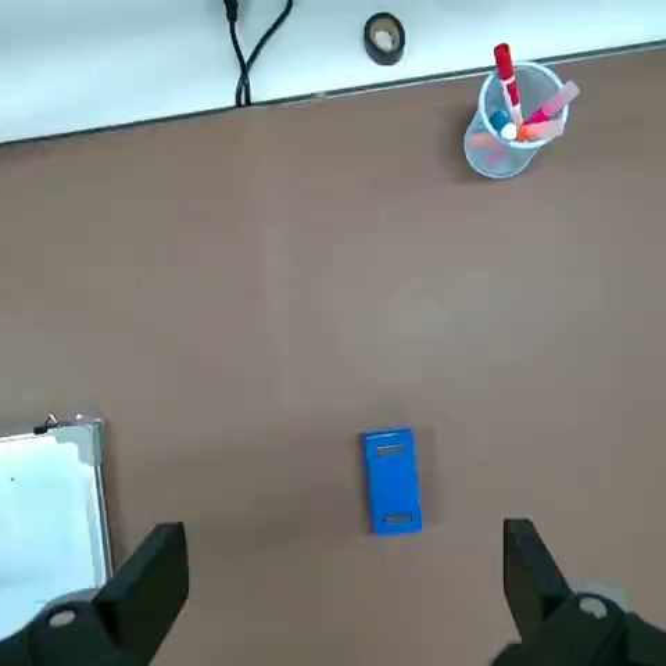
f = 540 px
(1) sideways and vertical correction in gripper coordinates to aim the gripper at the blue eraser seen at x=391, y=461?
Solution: To line the gripper up with the blue eraser seen at x=391, y=461 in its own frame, it should move 2.0 cm right and 12.5 cm down.
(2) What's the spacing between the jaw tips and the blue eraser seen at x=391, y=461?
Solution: The separation between the fingertips and the blue eraser seen at x=391, y=461 measures 41.8 cm.
